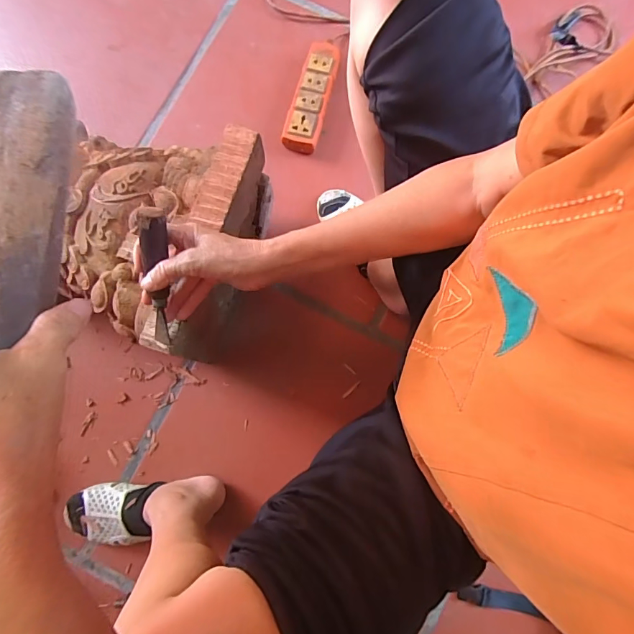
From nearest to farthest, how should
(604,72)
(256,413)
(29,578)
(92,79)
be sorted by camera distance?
(29,578) < (604,72) < (256,413) < (92,79)

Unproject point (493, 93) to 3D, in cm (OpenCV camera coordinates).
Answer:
(16.0, -20.3, 36.7)

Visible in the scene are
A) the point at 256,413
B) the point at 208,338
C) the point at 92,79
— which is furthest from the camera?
the point at 92,79

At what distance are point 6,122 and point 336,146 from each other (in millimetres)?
553

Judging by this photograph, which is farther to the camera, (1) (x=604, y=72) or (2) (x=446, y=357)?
(2) (x=446, y=357)

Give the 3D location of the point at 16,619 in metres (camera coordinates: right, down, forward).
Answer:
(-0.110, 0.110, 0.148)

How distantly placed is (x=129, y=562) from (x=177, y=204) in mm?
541

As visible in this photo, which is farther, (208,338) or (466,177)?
(208,338)

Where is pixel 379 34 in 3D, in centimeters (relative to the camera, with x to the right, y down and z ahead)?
(5.4, -24.6, 35.3)

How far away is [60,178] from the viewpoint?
0.878 feet

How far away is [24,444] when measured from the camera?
0.566ft

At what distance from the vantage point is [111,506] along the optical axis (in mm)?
585

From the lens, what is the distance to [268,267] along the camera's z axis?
0.39m

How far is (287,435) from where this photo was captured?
2.093 ft

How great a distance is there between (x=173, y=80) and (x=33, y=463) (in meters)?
0.81

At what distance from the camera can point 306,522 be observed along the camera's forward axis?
307 millimetres

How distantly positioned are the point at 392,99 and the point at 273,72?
51.3 centimetres

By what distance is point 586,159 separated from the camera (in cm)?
22.4

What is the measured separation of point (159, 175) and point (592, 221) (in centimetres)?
48.2

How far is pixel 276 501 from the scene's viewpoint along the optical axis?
0.34 meters

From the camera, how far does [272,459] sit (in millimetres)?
630

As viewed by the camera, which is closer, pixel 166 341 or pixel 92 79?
pixel 166 341

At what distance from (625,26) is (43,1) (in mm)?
1130
